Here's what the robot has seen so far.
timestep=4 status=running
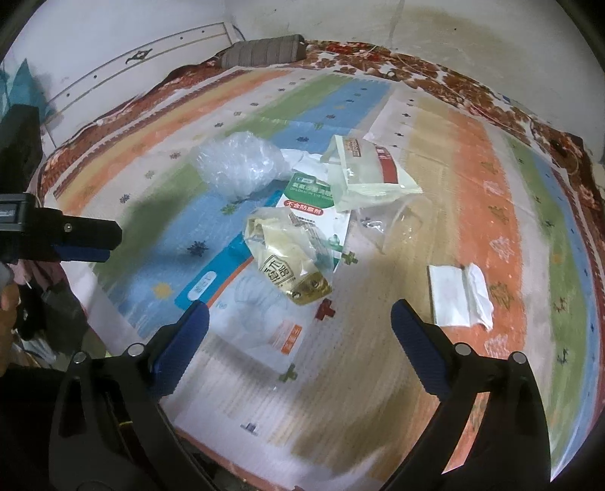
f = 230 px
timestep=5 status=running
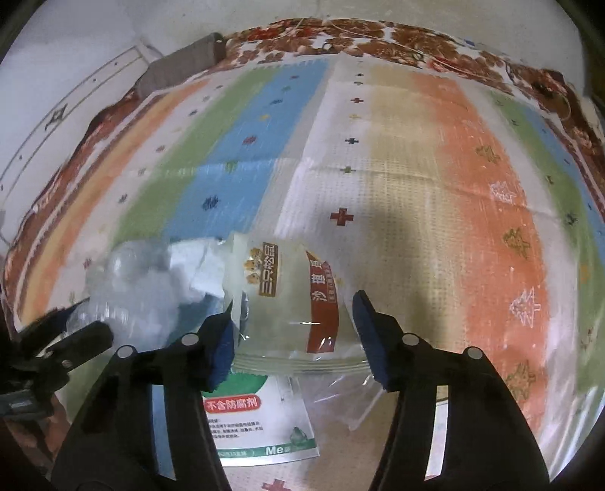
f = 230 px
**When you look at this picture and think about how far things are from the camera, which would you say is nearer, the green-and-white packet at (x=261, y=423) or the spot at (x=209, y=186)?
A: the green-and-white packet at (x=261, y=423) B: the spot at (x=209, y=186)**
A

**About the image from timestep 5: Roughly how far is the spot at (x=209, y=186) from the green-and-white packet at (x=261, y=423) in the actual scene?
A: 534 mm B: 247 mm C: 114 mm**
B

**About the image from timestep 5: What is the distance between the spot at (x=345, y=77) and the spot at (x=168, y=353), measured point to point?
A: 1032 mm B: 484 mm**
B

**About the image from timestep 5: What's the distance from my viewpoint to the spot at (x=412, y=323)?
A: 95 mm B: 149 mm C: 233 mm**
B

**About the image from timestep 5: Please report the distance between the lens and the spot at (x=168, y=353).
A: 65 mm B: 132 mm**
A

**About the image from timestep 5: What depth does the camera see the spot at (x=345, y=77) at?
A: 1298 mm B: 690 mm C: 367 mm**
C

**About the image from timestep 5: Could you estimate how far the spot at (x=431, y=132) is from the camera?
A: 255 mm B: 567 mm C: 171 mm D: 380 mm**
A

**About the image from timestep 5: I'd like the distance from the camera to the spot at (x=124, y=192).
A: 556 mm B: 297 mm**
B

